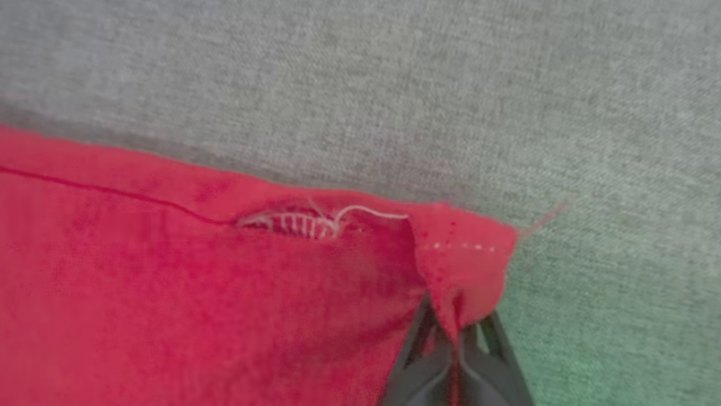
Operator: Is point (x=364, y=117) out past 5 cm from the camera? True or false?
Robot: True.
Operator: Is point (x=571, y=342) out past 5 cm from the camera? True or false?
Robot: True.
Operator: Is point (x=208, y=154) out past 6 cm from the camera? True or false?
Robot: True.
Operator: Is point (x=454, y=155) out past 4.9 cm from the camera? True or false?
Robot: True.
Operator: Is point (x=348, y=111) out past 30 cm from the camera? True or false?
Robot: False.
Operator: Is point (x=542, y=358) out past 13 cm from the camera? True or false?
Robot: False.
